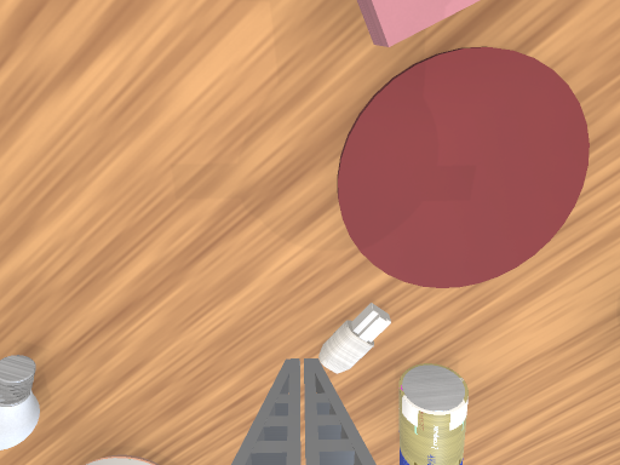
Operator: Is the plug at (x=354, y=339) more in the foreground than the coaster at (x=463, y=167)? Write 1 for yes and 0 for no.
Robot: 0
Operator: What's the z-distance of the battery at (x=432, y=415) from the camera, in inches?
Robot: Close to 7.6 inches.
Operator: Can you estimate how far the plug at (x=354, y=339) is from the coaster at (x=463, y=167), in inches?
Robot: I get 3.6 inches.
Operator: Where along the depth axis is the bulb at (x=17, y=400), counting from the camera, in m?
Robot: That's 0.199 metres.
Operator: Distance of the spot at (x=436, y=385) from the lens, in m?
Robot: Looks like 0.208 metres.
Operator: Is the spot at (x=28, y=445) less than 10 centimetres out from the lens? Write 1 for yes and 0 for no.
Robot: 0
